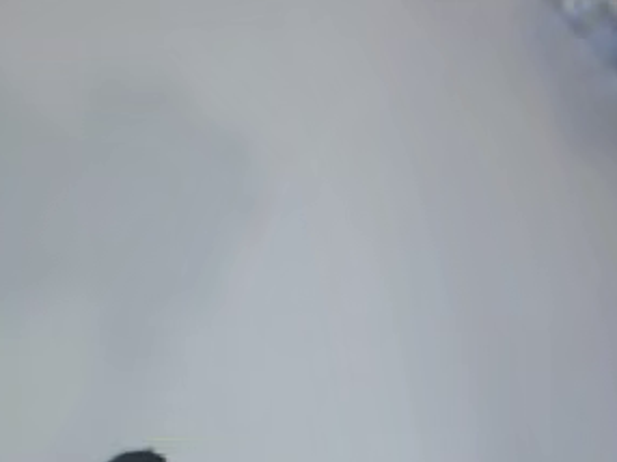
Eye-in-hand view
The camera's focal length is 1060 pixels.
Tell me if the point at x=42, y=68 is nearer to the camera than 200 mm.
No
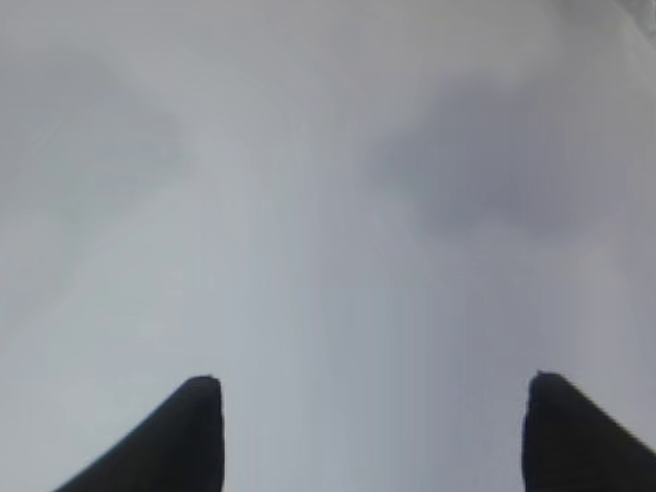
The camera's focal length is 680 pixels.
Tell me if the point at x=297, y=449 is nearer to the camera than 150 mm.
No
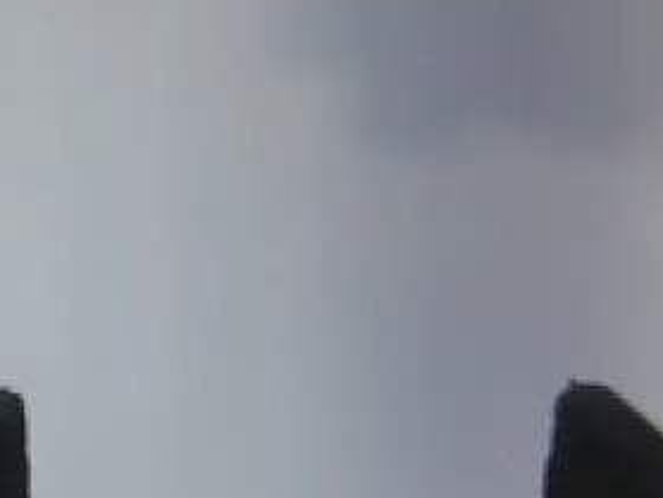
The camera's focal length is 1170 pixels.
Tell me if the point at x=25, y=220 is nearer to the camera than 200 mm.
No
